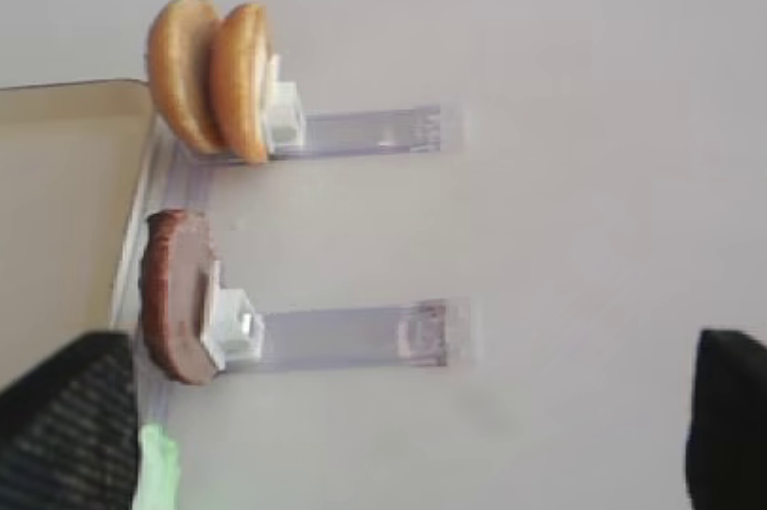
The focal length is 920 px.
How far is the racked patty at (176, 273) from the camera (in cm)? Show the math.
Actual size: about 8.1 cm
Edge pixels: (175, 210), (180, 380)
Apparent size = sqrt((180 - 175)^2 + (380 - 210)^2) = 170 px
Depth = focal length * actual size / apparent size = 920 * 8.1 / 170 = 43.8 cm
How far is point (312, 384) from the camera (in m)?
0.485
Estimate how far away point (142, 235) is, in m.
0.558
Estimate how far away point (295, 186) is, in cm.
56.8
